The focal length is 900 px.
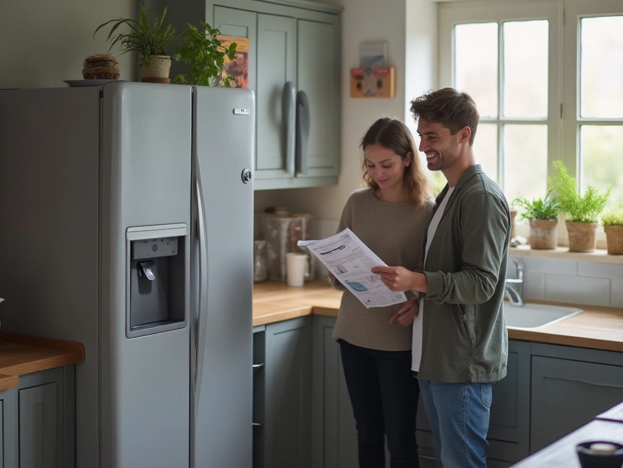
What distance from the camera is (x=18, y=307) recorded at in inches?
122

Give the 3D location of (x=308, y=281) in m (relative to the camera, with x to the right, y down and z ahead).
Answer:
(-0.01, 0.23, 4.42)

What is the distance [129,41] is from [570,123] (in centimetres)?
198

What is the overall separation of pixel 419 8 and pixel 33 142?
6.64ft

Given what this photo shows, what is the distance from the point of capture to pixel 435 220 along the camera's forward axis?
2.88 m

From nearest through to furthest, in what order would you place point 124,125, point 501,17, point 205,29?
1. point 124,125
2. point 205,29
3. point 501,17

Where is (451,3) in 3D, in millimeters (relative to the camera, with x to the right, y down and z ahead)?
(672, -1100, 4305)

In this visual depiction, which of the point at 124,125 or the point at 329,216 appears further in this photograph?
the point at 329,216

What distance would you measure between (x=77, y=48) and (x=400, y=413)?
1843 millimetres

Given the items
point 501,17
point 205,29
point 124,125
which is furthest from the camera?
point 501,17

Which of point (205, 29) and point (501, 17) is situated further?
point (501, 17)

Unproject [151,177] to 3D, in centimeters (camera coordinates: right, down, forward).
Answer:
(-52, -18, 293)

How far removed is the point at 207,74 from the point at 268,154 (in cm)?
68

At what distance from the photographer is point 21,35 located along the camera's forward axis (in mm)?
3289

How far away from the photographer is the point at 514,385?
331cm

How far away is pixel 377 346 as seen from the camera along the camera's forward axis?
3.12 meters

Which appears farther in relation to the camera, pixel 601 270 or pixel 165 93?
pixel 601 270

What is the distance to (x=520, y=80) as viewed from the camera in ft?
13.6

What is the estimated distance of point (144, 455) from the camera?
2.97 m

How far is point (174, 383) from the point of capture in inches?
121

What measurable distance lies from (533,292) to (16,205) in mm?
2239

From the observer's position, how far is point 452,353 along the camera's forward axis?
278 cm

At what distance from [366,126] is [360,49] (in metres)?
0.37
